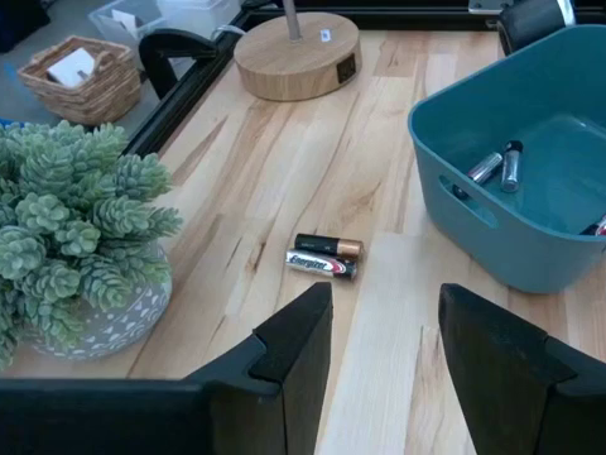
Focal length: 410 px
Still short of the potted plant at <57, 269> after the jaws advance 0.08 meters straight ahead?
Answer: nope
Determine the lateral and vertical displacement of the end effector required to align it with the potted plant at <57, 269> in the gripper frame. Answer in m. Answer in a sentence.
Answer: In the gripper's own frame, pointing the fingers straight at the potted plant at <57, 269> calls for a shift of 0.141 meters to the left and 0.022 meters down.
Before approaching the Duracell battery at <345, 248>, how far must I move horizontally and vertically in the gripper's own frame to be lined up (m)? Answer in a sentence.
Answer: The gripper should go 0.015 meters to the left and 0.053 meters down.
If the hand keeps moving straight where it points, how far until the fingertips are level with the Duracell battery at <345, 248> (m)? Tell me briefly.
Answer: 0.166 meters in the pointing direction.
